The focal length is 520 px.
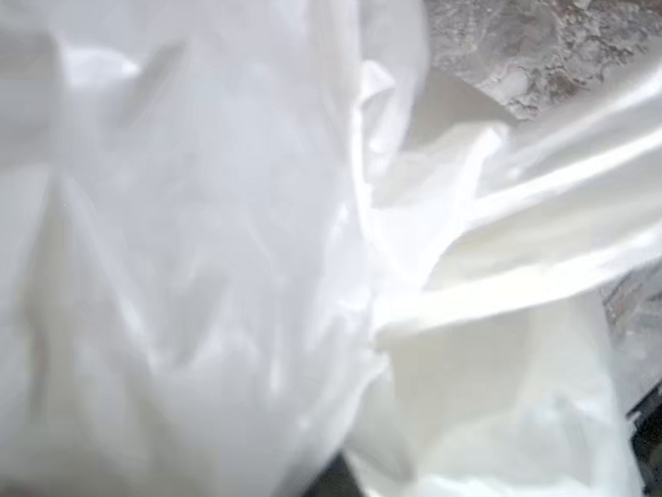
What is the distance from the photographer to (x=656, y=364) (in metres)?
0.325

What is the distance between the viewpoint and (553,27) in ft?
0.781

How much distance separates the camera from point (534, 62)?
23.8cm

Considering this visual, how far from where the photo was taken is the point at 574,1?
239 mm

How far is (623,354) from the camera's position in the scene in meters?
0.312

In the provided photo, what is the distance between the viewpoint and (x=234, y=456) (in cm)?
7.8
